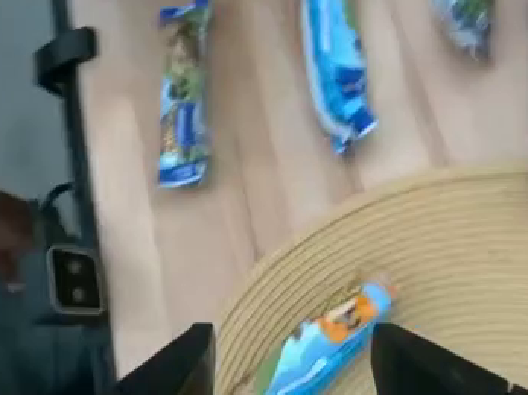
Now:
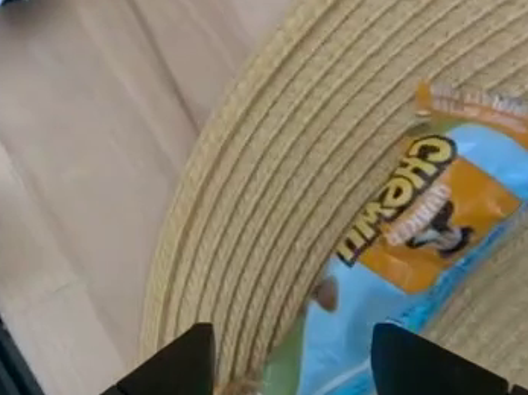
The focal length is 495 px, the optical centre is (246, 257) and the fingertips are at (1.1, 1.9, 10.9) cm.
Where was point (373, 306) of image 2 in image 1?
[314, 346]
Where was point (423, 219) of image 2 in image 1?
[342, 311]
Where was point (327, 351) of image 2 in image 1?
[290, 365]
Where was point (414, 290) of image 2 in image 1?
[334, 342]
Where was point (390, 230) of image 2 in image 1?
[328, 313]
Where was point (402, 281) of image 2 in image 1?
[330, 336]
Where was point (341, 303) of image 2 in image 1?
[301, 340]
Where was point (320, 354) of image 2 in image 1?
[286, 365]
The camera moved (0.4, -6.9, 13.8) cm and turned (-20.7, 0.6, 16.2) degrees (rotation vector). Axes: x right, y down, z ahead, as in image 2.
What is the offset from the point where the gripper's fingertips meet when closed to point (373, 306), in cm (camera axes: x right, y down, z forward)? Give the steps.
Same point in image 1: (314, 346)
Lens distortion: small
Without the rotation = (314, 346) rotated by (20.7, -0.6, -16.2) degrees = (306, 145)
Parallax in y = 145 - 306 = -161 px
Pixels from centre = 145 - 257 = -112 px
Depth = (focal length * move down - pixels from centre * move ahead) / parallax = (495 * (-6.9) - (-112) * 13.8) / (-161) = (-3415.5 - (-1545.6)) / (-161) = -1869.9 / (-161) = 11.6 cm
Right of the camera = (x - centre x) * depth / focal length = (373 - 246) * 11.6 / 495 = 3.0 cm
Down from the camera = (y - centre y) * depth / focal length = (306 - 257) * 11.6 / 495 = 1.1 cm
Offset = (right, down, depth) - fingertips = (3.0, 1.1, 11.6) - (1.1, 1.9, 10.9) = (1.9, -0.8, 0.7) cm
Between the fingers? maybe
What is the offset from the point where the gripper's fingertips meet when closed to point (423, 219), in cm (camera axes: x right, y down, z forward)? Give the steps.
Same point in image 1: (342, 311)
Lens distortion: small
Without the rotation = (342, 311) rotated by (20.7, -0.6, -16.2) degrees = (326, 102)
Parallax in y = 102 - 219 = -117 px
Pixels from centre = 102 - 257 = -155 px
Depth = (focal length * move down - pixels from centre * move ahead) / parallax = (495 * (-6.9) - (-155) * 13.8) / (-117) = (-3415.5 - (-2139)) / (-117) = -1276.5 / (-117) = 10.9 cm
Right of the camera = (x - centre x) * depth / focal length = (423 - 246) * 10.9 / 495 = 3.9 cm
Down from the camera = (y - centre y) * depth / focal length = (219 - 257) * 10.9 / 495 = -0.8 cm
Offset = (right, down, depth) - fingertips = (3.9, -0.8, 10.9) - (1.1, 1.9, 10.9) = (2.8, -2.7, 0.0) cm
Between the fingers? no
